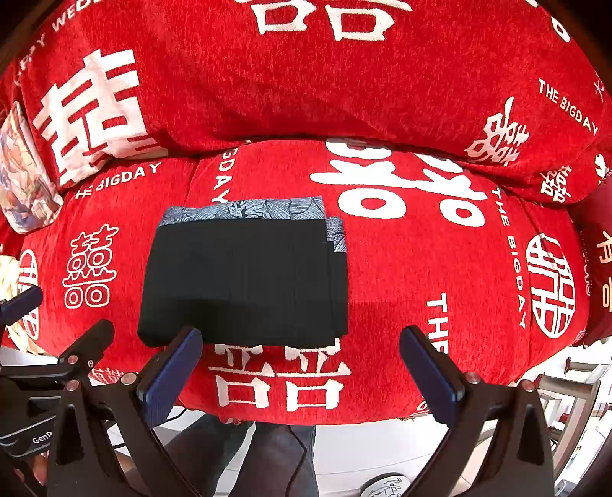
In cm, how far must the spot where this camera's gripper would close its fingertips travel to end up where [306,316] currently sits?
13.7

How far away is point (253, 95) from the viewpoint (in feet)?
0.996

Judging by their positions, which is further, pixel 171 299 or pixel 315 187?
pixel 315 187

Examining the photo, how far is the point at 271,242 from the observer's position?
0.293 m

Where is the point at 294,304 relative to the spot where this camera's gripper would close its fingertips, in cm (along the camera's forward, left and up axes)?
(13.9, 0.9, -1.6)

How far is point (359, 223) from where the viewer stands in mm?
367

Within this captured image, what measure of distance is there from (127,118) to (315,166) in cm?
37.6

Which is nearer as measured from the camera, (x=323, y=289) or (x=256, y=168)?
(x=323, y=289)

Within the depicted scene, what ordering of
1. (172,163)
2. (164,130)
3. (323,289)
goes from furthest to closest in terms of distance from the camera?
(172,163) > (164,130) > (323,289)

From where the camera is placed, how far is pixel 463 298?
1.082 ft

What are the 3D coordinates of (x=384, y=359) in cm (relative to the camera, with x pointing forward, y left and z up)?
(31.3, -12.4, -14.9)

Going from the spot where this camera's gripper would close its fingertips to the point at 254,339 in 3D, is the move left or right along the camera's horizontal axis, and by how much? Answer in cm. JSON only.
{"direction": "left", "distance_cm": 5.5}

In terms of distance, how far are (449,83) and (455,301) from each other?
36.5cm

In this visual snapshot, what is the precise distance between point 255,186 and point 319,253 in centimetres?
18.6

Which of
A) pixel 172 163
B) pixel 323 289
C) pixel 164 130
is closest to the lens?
pixel 323 289

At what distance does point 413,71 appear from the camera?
243 millimetres

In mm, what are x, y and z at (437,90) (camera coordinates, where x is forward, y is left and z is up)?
(259, -221, 274)

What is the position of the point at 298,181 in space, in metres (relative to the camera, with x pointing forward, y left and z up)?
(0.394, 0.005, 0.135)

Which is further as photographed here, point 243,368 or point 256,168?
point 256,168

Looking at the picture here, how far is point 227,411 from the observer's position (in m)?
0.314

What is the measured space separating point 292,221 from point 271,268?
0.221ft

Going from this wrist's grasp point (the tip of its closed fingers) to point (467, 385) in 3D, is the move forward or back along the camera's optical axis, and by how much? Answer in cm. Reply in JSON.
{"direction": "back", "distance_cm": 6.4}

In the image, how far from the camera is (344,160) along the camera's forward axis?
407 mm

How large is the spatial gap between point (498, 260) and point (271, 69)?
1.742 feet

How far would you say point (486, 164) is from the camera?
15.29 inches

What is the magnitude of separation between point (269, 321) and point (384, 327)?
0.173m

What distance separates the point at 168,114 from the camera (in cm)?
30.9
